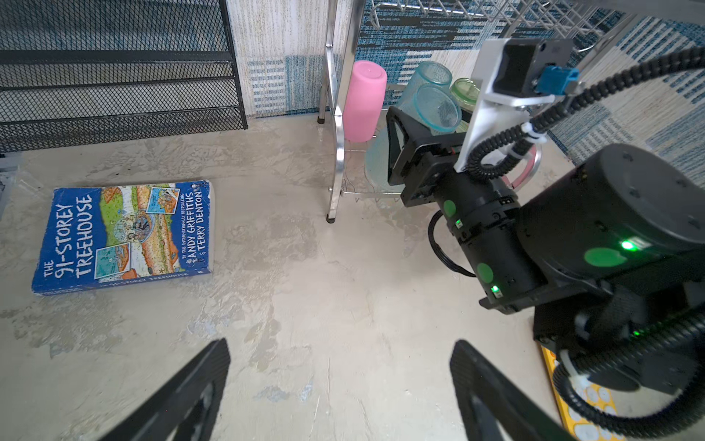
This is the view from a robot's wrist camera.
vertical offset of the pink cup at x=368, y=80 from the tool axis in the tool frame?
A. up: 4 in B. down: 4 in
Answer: A. up: 4 in
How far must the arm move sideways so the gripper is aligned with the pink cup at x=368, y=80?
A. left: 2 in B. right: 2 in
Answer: B. right: 2 in
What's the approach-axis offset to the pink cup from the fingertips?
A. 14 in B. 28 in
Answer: A. 14 in
